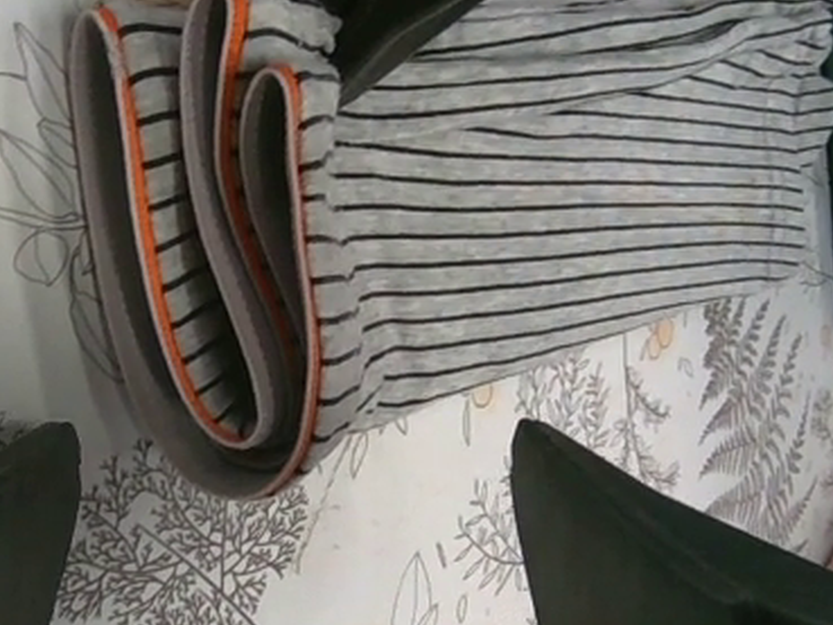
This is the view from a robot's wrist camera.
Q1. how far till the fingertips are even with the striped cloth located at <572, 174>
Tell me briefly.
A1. 0.092 meters or so.

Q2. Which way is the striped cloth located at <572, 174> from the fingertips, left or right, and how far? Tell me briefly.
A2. Should be 0.070 meters to the right.

